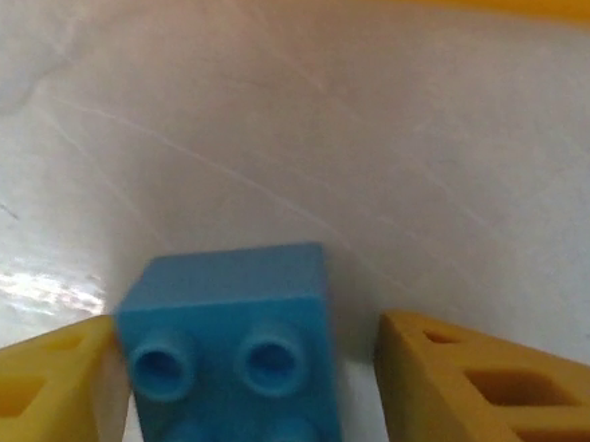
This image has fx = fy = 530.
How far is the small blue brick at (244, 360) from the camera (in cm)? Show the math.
Physical size ~ 3.0 cm
Endpoints: (129, 372), (333, 352)
Size in the image = sqrt((333 - 129)**2 + (372 - 352)**2) = 205 px
Distance = focal length * physical size / size in the image = 530 * 3.0 / 205 = 7.8 cm
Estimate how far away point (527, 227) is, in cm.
8.6
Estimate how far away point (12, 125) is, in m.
0.095
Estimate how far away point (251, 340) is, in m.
0.072
